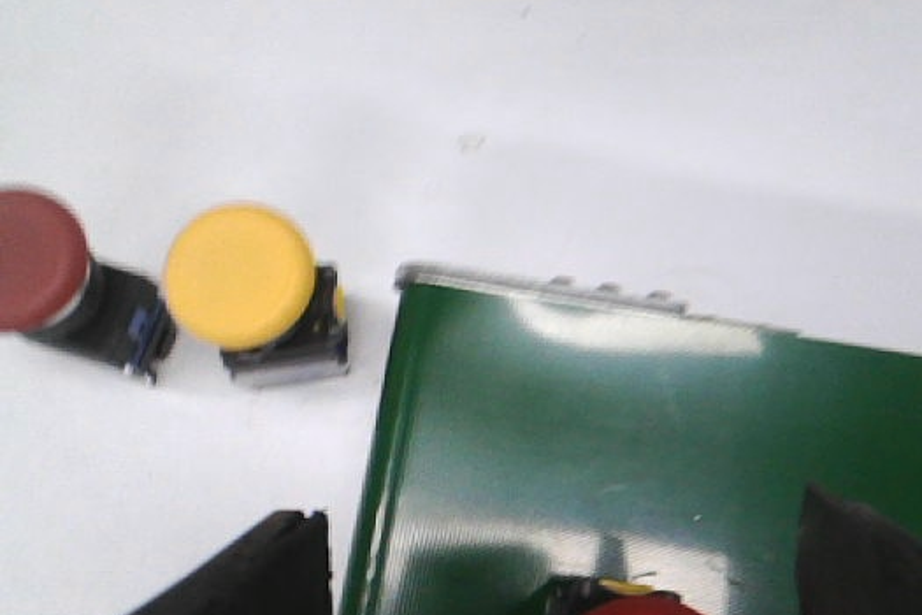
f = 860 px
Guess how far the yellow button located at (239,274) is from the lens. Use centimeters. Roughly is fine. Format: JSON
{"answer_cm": 22}

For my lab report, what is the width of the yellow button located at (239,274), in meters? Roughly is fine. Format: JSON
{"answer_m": 0.04}

